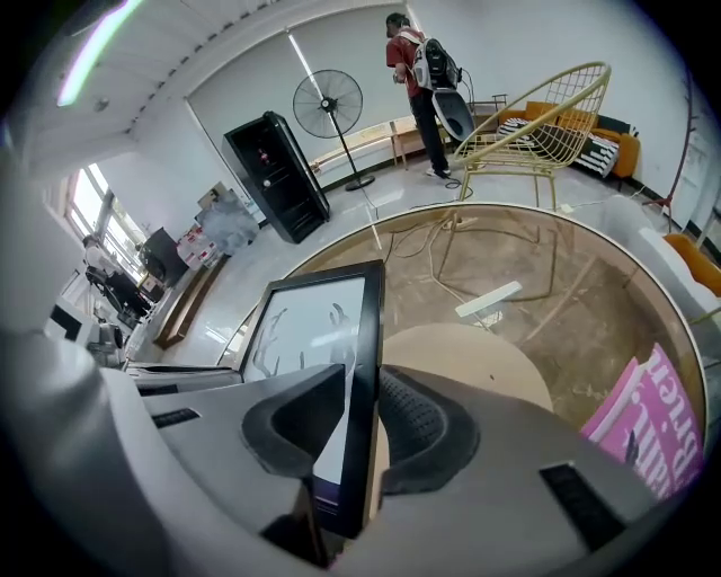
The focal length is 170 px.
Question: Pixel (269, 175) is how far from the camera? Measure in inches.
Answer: around 45.0 in

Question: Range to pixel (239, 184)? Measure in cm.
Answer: around 211.3 cm

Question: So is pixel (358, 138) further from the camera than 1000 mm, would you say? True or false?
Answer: true

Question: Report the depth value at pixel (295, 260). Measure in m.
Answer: around 1.273 m

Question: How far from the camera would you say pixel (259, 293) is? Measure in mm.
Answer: around 1181 mm

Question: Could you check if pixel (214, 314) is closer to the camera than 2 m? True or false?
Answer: true

